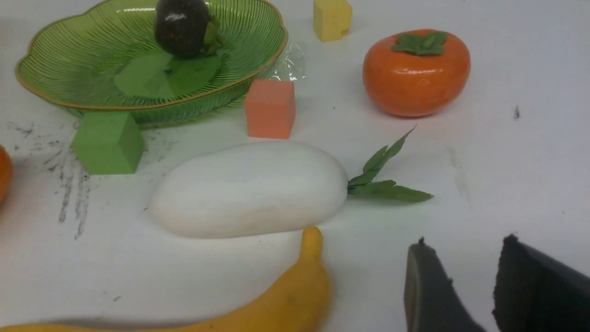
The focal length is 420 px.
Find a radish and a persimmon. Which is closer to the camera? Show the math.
Radish: pixel (263, 187), depth ≈ 26.0 cm
Persimmon: pixel (416, 66), depth ≈ 32.7 cm
Compare the depths: 26.0 < 32.7
Closer to the camera: radish
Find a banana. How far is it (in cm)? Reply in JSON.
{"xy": [292, 307], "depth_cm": 22.1}
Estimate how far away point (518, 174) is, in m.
0.32
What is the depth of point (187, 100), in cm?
33.7
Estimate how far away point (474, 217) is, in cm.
28.8
